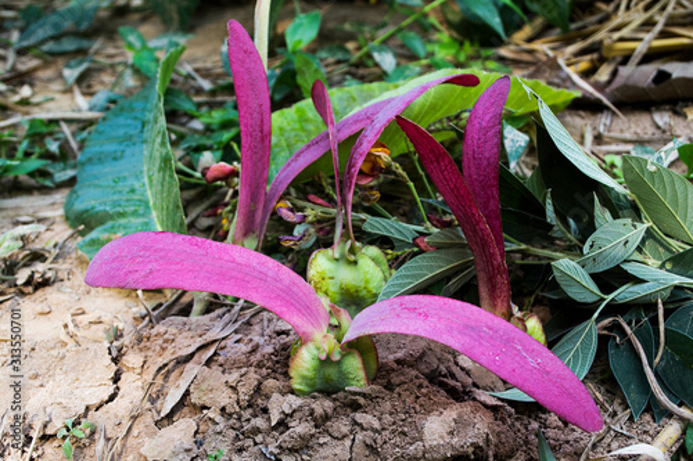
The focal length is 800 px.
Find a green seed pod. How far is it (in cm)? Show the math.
Location: (348, 276)
Opposite edges: (308, 270), (387, 280)
Apparent size = sqrt((387 - 308)^2 + (280 - 270)^2) = 80 px
Real size: about 2.5 cm
Depth = focal length * real size / apparent size = 800 * 2.5 / 80 = 25.0 cm
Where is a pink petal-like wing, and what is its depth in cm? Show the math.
Location: (484, 349)
Opposite edges: (379, 302), (600, 416)
Apparent size = sqrt((600 - 379)^2 + (416 - 302)^2) = 249 px
Real size: about 6.3 cm
Depth = focal length * real size / apparent size = 800 * 6.3 / 249 = 20.2 cm
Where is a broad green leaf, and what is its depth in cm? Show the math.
Location: (419, 111)
Opposite edges: (272, 136), (577, 92)
Apparent size = sqrt((577 - 272)^2 + (136 - 92)^2) = 308 px
Real size: about 12.5 cm
Depth = focal length * real size / apparent size = 800 * 12.5 / 308 = 32.5 cm
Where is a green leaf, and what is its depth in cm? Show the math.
Location: (129, 172)
Opposite edges: (90, 255), (173, 50)
Apparent size = sqrt((173 - 90)^2 + (255 - 50)^2) = 221 px
Real size: about 9.1 cm
Depth = focal length * real size / apparent size = 800 * 9.1 / 221 = 32.9 cm
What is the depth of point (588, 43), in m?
0.440
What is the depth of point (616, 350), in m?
0.246
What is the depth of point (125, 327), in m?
0.273
